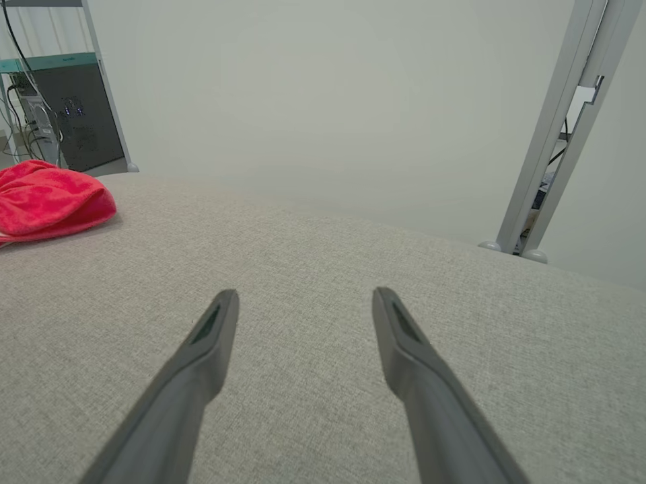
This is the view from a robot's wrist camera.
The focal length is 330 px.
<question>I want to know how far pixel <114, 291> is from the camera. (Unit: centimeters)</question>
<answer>roughly 23.5 cm</answer>
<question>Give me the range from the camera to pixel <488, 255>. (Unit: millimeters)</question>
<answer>roughly 316 mm</answer>
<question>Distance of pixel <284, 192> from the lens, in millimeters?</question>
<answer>roughly 749 mm</answer>
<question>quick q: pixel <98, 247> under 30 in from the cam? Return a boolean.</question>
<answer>true</answer>
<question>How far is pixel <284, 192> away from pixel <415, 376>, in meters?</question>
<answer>roughly 0.697 m</answer>
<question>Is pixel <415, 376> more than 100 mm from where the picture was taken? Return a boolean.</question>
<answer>false</answer>
